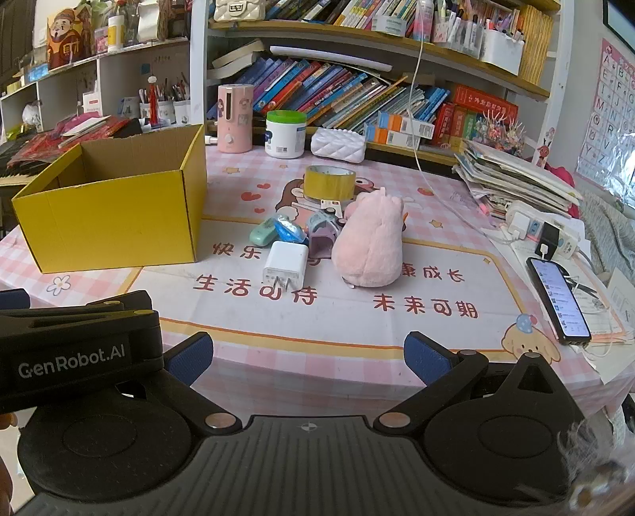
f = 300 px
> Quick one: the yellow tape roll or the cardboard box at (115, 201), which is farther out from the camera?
the yellow tape roll
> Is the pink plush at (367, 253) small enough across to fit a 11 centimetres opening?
yes
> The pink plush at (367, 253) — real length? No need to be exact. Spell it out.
ten centimetres
